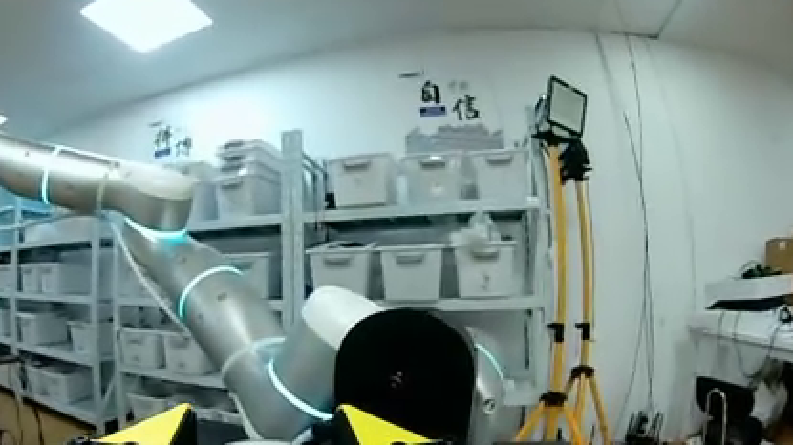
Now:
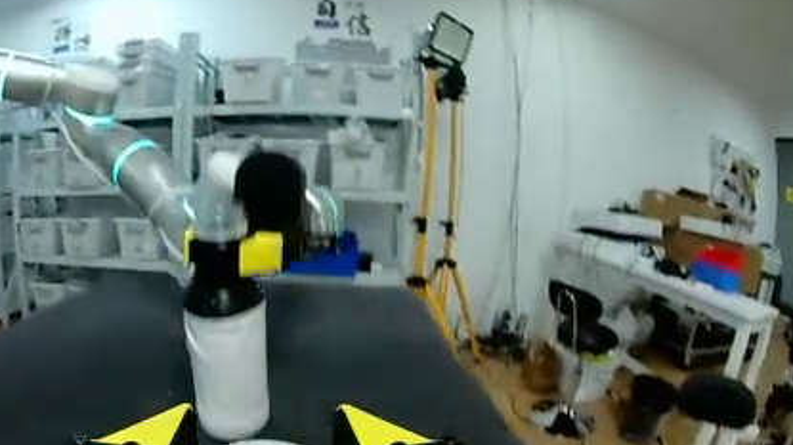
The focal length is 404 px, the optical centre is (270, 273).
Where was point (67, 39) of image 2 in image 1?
[168, 142]
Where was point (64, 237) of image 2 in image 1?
[165, 351]
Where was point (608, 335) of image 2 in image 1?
[757, 428]
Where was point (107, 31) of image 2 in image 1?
[208, 134]
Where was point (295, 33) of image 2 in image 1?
[402, 125]
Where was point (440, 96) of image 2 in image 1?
[563, 176]
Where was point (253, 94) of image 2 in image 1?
[366, 196]
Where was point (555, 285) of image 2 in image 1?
[703, 382]
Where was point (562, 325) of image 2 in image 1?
[709, 427]
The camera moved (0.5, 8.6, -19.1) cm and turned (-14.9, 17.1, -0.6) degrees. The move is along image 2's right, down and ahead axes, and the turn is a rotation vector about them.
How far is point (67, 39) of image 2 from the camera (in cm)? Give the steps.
Same point in image 1: (168, 142)
Lens distortion: too large to triangulate
Depth ≈ 233.9 cm
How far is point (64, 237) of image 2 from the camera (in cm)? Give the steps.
Same point in image 1: (165, 351)
Lens distortion: too large to triangulate
Depth ≈ 203.7 cm
